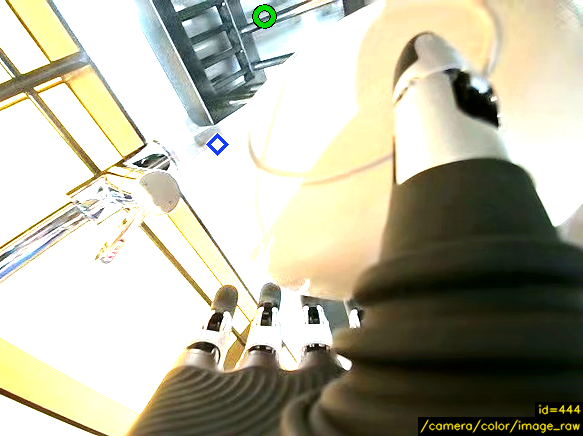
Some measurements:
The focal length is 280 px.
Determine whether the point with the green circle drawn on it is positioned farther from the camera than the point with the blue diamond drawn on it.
No

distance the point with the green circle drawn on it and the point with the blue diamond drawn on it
12.4 cm

